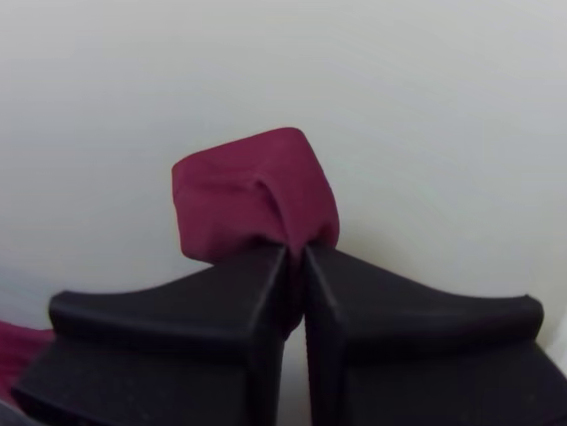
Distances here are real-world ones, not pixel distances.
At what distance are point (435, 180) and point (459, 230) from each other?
0.066m

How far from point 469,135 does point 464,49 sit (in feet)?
0.246

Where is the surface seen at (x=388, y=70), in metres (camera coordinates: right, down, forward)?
(0.077, -0.102, 0.226)

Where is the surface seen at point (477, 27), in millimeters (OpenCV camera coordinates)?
(167, -152, 225)

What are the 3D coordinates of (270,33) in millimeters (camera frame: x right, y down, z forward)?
(-9, -116, 201)

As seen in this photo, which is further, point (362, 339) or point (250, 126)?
point (250, 126)

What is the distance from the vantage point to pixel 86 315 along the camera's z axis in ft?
0.131

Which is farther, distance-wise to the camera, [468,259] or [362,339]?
[468,259]

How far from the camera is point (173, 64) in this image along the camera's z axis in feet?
0.646

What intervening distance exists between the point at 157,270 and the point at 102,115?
121 mm

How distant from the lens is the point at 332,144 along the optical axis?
0.784 ft

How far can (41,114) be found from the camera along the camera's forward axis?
0.189m

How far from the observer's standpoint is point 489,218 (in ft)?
0.990

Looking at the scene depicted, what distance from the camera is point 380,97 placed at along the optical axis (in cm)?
23.2

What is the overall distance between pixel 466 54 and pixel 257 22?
17.5 cm

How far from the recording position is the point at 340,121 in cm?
23.3

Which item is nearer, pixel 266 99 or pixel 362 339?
pixel 362 339

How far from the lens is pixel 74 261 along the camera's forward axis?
233 millimetres

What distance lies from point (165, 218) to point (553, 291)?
53.0 centimetres

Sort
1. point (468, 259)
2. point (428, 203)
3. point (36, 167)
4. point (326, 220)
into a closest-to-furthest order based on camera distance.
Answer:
point (326, 220)
point (36, 167)
point (428, 203)
point (468, 259)

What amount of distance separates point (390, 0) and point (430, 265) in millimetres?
236

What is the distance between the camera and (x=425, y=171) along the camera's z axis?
0.263m

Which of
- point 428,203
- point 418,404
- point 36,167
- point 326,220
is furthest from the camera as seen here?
point 428,203
